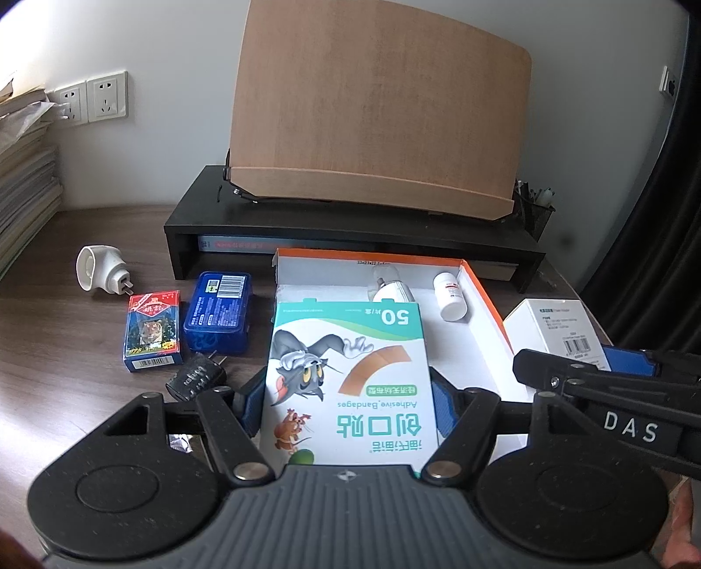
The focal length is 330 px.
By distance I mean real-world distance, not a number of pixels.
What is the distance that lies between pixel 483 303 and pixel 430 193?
15.3 cm

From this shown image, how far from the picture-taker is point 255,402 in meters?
0.111

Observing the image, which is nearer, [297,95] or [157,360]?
[157,360]

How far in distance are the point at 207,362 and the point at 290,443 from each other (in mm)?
180

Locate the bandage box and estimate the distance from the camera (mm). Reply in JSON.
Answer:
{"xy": [346, 385], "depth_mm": 124}

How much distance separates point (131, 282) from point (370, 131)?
0.346 meters

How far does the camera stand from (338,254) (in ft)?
1.184

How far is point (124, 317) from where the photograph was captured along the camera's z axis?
11.76 inches

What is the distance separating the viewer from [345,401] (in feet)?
0.393

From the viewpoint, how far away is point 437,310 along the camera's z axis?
381 millimetres

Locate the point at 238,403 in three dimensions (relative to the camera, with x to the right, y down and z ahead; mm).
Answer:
(-37, 36, 103)

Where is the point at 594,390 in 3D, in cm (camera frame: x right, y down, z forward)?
(8.1, 3.0, 8.3)

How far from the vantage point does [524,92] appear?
346mm

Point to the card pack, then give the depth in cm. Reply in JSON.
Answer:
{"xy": [153, 332], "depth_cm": 27.2}

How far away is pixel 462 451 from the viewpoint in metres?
0.067

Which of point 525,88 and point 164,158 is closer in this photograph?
point 525,88

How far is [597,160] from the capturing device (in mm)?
524

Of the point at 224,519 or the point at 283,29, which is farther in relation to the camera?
the point at 283,29

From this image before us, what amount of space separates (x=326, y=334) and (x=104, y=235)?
474 millimetres
